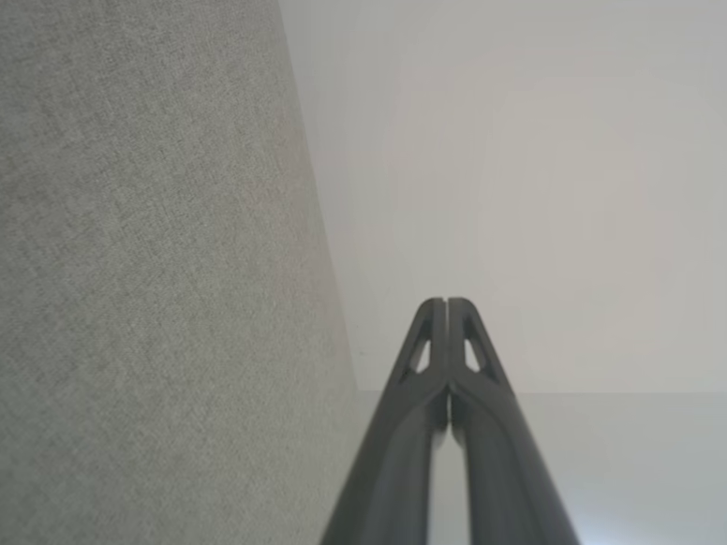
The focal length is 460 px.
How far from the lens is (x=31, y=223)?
0.16 meters

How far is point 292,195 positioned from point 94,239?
0.17 meters

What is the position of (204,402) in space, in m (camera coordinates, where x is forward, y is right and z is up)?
(0.247, -0.075, -0.062)

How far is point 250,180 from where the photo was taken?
11.38 inches

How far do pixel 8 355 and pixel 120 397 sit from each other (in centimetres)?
4.8

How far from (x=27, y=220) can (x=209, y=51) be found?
0.14 metres

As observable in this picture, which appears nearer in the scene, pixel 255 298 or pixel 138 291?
pixel 138 291

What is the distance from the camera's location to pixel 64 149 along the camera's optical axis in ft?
0.56

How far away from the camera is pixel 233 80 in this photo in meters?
0.27

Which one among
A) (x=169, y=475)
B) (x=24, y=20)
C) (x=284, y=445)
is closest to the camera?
(x=24, y=20)

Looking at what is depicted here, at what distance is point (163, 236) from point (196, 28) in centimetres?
10.8

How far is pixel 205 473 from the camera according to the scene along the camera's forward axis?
24.9cm

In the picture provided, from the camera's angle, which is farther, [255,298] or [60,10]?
[255,298]

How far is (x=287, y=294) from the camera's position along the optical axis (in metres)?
0.34

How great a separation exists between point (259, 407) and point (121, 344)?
0.12 meters

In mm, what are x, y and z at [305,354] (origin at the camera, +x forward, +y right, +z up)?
(364, -41, -61)

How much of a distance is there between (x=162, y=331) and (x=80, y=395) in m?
0.04

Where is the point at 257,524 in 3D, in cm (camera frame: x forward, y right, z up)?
(29.6, -6.0, -14.8)

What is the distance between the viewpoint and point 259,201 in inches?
11.82

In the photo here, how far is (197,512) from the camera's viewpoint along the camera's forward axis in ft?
0.80

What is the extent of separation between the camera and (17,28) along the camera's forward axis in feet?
0.50

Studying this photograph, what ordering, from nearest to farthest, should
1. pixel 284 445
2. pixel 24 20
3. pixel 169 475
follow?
1. pixel 24 20
2. pixel 169 475
3. pixel 284 445

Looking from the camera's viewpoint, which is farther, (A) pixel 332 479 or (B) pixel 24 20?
(A) pixel 332 479
